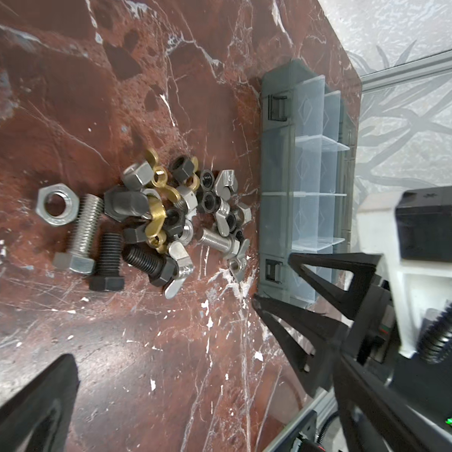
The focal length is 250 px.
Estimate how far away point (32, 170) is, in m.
0.159
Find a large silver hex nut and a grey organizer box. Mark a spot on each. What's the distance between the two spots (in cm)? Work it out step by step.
Large silver hex nut: pixel (58, 189), depth ≈ 16.0 cm
Grey organizer box: pixel (310, 109), depth ≈ 33.0 cm
Offset in the image plane ≈ 25.9 cm
Depth offset = 33.0 − 16.0 = 17.0 cm
Straight-line distance = √(offset in the image plane² + depth offset²) = √(25.9² + 17.0²) = 31.0 cm
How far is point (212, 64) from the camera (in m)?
0.266
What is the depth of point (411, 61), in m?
0.616
